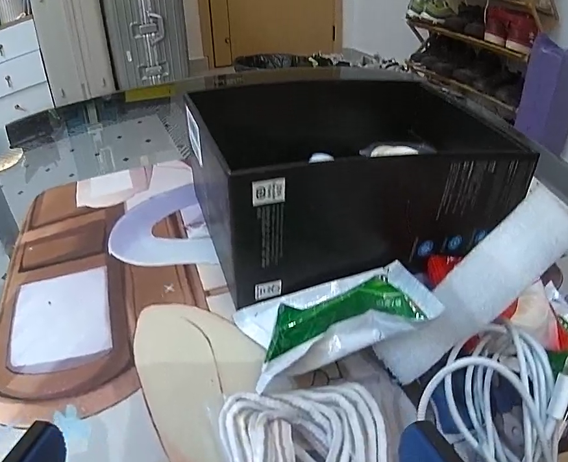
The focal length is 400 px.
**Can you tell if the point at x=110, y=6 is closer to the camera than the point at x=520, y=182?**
Nope

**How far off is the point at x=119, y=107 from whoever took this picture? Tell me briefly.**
463 mm, roughly.

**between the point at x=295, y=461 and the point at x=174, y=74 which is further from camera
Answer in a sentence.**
That would be the point at x=174, y=74.

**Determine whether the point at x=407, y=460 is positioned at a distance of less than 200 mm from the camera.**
Yep

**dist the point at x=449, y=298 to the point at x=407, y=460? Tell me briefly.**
Around 57 mm.

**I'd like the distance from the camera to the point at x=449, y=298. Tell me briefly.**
130 mm, roughly.

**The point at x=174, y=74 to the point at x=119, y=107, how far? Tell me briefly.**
roughly 1434 mm

